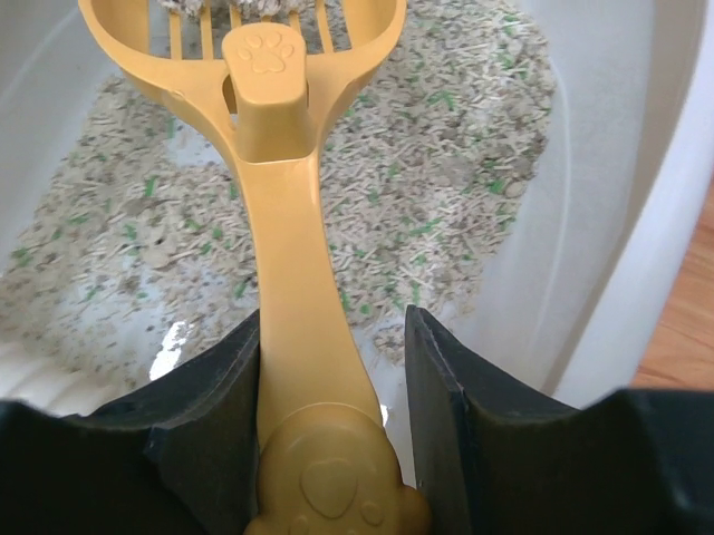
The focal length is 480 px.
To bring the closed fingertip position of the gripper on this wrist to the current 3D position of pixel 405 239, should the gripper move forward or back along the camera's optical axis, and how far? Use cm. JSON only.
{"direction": "forward", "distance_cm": 9.2}

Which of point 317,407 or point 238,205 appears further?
point 238,205

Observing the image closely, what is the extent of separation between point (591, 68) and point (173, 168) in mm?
225

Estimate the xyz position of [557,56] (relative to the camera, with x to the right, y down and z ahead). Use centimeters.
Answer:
(11.3, -12.0, 27.3)

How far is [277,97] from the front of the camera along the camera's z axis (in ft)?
0.370

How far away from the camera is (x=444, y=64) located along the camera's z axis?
0.877 feet

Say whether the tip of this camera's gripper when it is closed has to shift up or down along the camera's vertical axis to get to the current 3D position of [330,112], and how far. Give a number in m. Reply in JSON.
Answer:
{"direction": "up", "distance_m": 0.063}

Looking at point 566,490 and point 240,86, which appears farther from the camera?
point 240,86

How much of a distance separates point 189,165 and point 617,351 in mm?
210

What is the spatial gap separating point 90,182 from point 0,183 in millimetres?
38

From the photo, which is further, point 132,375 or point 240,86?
point 132,375

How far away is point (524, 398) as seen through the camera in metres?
0.082

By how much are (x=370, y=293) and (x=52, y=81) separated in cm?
18.8

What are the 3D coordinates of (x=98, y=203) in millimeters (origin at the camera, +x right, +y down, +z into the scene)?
(-129, -32, 233)

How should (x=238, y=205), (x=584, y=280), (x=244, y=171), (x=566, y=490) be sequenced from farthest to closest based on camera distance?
1. (x=238, y=205)
2. (x=584, y=280)
3. (x=244, y=171)
4. (x=566, y=490)

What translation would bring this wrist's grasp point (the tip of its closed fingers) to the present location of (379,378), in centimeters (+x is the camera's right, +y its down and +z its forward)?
(2.2, 3.5, 7.8)

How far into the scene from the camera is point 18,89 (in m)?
0.212

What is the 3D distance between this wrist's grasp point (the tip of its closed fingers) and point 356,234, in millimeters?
96

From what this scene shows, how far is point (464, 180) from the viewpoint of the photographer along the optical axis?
25.2cm

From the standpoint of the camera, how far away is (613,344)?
0.398 feet

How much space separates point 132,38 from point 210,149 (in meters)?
0.104

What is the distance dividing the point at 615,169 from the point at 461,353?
138mm

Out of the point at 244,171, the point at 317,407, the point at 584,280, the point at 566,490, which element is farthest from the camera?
the point at 584,280

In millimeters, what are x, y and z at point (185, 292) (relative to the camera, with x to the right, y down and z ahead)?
(-82, 12, 226)

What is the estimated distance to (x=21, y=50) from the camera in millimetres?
208

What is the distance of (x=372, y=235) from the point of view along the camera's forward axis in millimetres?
239

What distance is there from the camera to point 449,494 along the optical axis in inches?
3.38
